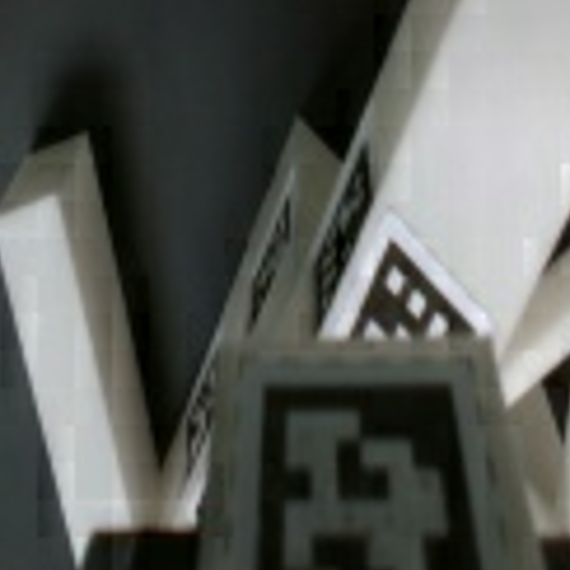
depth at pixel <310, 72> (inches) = 9
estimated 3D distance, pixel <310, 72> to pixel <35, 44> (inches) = 3
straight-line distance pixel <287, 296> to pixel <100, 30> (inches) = 4
